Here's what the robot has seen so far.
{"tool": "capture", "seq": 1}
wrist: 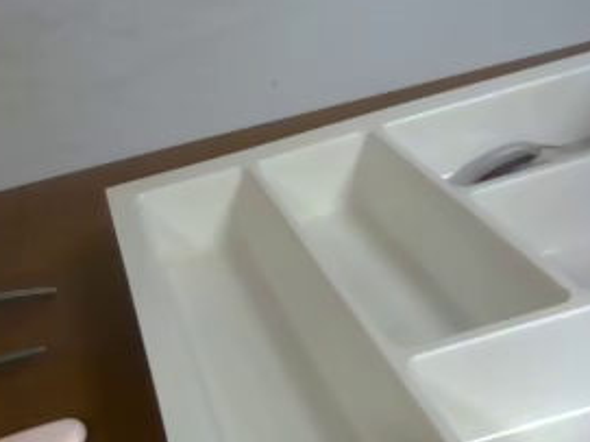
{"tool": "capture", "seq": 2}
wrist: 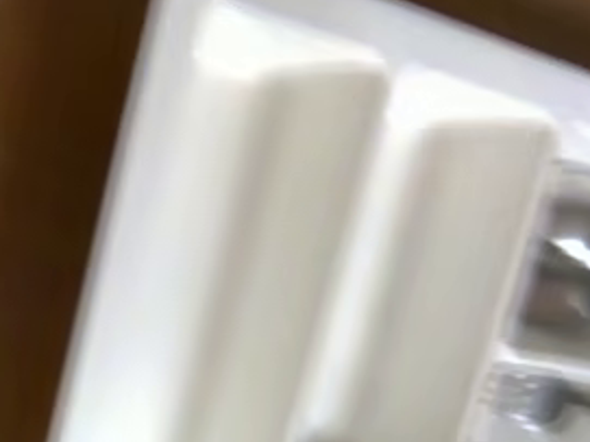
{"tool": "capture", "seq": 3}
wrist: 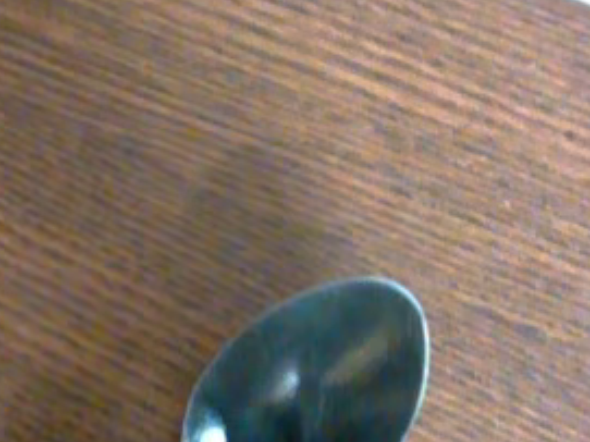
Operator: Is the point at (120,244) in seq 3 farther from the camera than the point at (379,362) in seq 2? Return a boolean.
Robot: false
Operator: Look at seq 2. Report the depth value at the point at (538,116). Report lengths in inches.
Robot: 11.9
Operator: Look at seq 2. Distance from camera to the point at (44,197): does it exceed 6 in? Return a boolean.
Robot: true
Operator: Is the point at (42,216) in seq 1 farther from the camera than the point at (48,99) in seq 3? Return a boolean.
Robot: true
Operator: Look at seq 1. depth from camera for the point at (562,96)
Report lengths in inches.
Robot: 19.6
